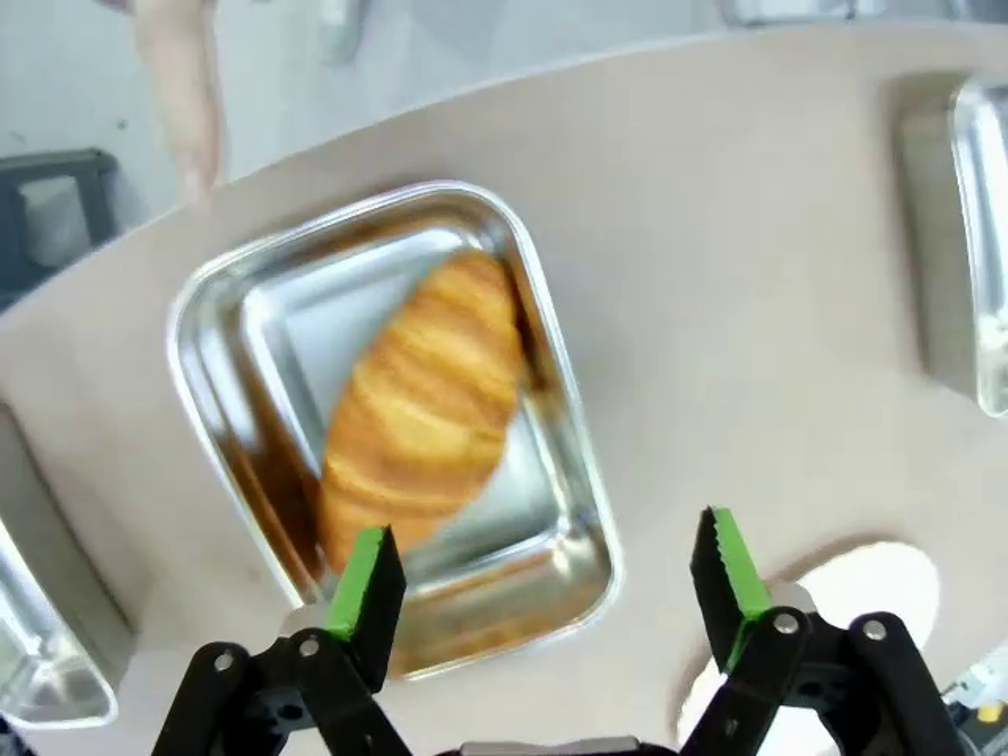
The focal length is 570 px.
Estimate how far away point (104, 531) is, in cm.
24.0
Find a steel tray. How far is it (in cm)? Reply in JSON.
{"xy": [274, 322], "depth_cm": 22.1}
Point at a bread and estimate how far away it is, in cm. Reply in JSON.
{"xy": [418, 429], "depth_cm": 19.8}
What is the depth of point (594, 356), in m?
0.250
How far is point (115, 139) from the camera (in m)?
0.956
